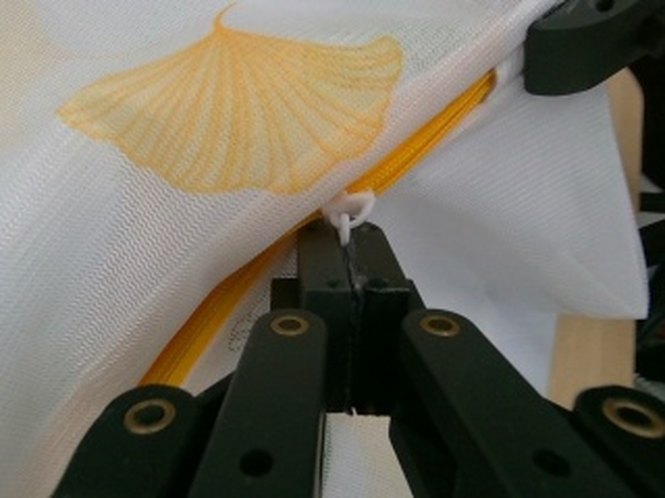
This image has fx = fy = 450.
Question: If I'm looking through this camera, how far away is the point at (x=275, y=353)?
Options: 3.0 cm | 6.5 cm
Answer: 6.5 cm

Question: What's the range from the camera to the point at (x=501, y=426)?
Options: 20.8 cm | 5.3 cm | 10.5 cm | 2.7 cm
Answer: 5.3 cm

Question: Less than 14 cm between the lens and the point at (x=427, y=467)?
Options: No | Yes
Answer: Yes

Question: The point at (x=1, y=90) farther than the point at (x=373, y=283) by?
Options: 2.5 cm | 3.7 cm
Answer: 2.5 cm

Question: The point at (x=144, y=440) is how far from the camera?
Options: 5.0 cm | 7.9 cm | 12.3 cm
Answer: 5.0 cm

Question: does the camera sit more than 10 cm from the point at (x=503, y=324)
Options: Yes | No
Answer: Yes

